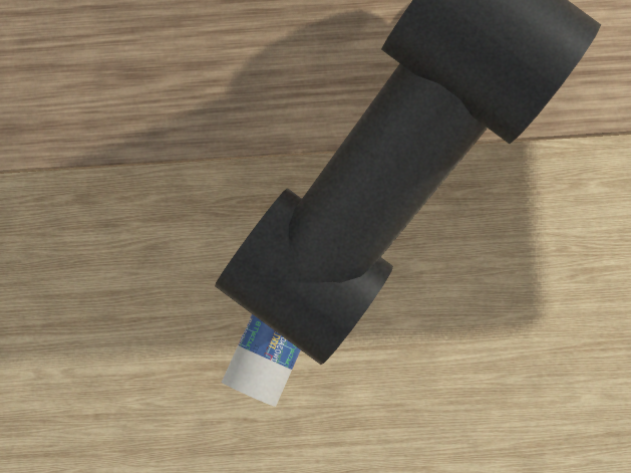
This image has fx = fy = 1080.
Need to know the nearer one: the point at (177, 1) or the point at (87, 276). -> point at (177, 1)
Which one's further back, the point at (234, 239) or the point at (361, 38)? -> point at (234, 239)
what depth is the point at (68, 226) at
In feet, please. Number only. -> 6.1
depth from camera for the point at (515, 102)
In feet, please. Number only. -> 2.3
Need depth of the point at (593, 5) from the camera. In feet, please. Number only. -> 4.1
